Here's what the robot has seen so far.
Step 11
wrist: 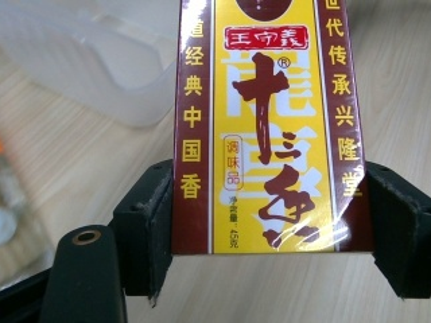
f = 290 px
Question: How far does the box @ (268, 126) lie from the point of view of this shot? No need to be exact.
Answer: Somewhere near 8 centimetres.

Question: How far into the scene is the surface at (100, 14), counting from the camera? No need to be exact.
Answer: 31 centimetres.

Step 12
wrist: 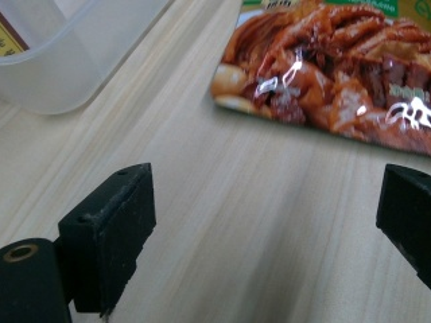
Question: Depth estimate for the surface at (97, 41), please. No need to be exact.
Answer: The depth is 15 centimetres.

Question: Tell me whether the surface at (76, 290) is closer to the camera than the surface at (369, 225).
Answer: yep

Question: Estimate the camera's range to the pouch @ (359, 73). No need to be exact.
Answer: It's about 16 centimetres away.

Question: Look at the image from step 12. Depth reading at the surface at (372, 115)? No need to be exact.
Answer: Depth: 15 centimetres.

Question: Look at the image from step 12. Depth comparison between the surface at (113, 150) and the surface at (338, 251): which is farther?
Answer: The surface at (113, 150) sits farther back.

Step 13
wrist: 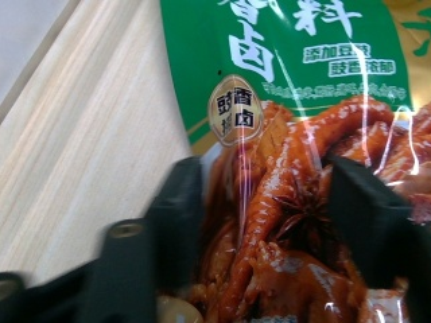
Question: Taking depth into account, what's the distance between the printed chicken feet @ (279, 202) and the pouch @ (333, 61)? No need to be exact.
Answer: Approximately 6 centimetres.

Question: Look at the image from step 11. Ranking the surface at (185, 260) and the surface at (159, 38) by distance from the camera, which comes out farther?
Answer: That's the surface at (159, 38).

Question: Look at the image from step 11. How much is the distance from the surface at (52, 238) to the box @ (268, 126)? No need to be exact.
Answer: That's roughly 18 centimetres.

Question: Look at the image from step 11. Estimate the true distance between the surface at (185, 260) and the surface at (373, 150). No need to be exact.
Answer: Best guess: 17 centimetres.

